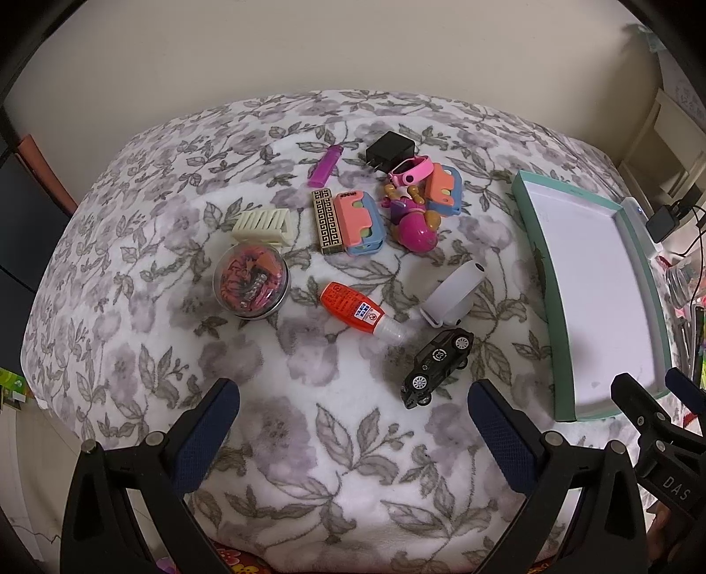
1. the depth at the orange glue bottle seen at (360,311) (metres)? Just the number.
0.22
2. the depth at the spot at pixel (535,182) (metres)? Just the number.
0.27
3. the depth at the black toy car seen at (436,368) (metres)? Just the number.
0.18
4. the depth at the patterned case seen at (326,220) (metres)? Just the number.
0.26
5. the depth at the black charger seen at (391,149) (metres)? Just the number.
0.29
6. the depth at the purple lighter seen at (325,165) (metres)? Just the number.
0.30
